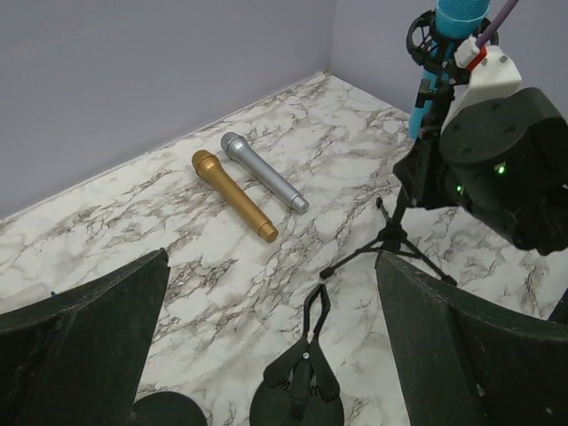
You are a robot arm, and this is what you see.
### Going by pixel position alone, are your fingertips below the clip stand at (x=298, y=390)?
no

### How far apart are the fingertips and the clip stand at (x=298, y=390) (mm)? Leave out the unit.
124

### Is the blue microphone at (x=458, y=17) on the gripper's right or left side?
right

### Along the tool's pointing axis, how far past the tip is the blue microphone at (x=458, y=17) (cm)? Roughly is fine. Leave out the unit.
29

